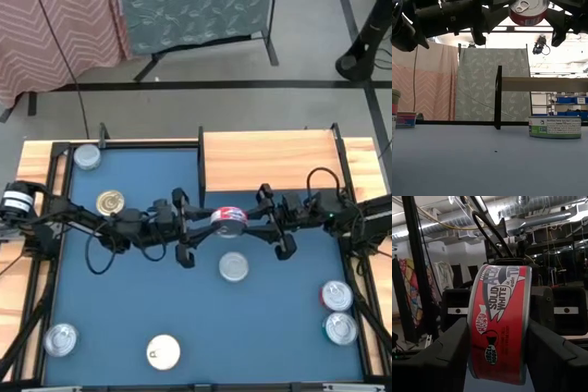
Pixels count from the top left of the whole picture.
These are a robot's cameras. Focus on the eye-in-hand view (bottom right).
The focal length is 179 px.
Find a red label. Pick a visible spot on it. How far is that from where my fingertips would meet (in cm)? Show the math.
Where the fingertips would meet: at (496, 324), depth ≈ 10.9 cm
Red label: at (500, 321), depth ≈ 9.2 cm
Forward = object depth - fingertip depth = 9.2 - 10.9 = -1.7 cm
Right of the fingertips ≈ 0.0 cm
Down from the fingertips ≈ -0.5 cm
Straight-line distance = √(forward² + right² + down²) = √((-1.7)² + 0.0² + (-0.5)²) = 1.8 cm
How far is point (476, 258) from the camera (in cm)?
539.4
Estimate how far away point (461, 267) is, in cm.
547.4
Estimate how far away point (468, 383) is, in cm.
51.9
